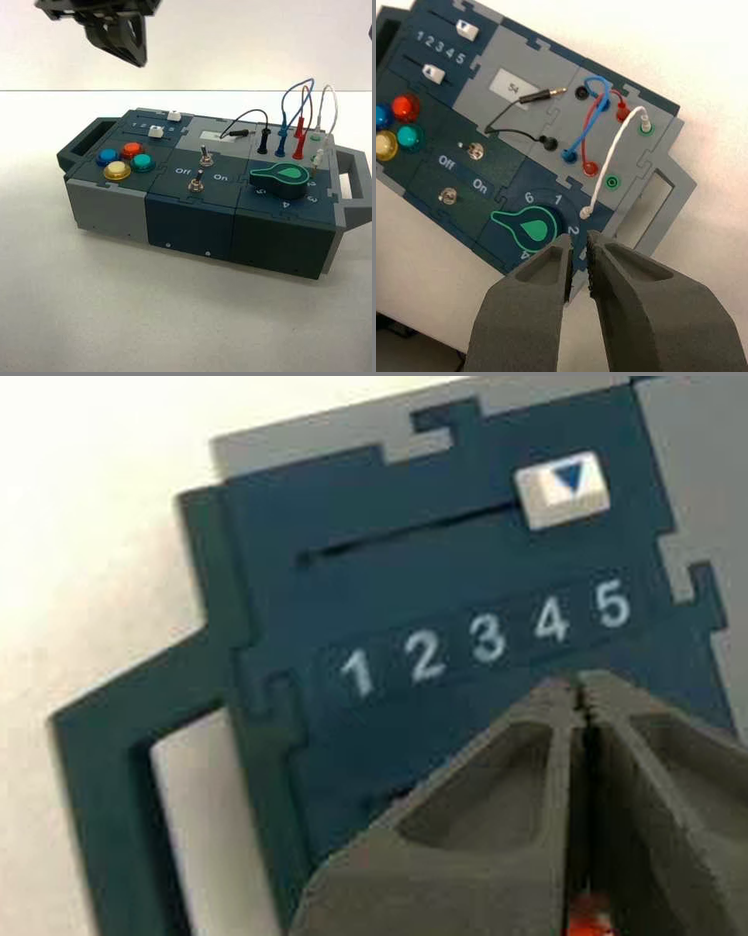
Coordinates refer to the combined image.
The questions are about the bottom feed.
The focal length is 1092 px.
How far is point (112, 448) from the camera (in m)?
0.329
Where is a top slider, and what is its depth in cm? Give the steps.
Position in the image: (563, 490)
Edges: (520, 502), (603, 479)
Size in the image = √((603 − 520)² + (502 − 479)²) = 86 px
Real size ≈ 1.9 cm
Depth = focal length × real size ÷ size in the image = 1092 × 1.9 ÷ 86 = 24.1 cm
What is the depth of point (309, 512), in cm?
24.5
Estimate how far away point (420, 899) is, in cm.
7.9
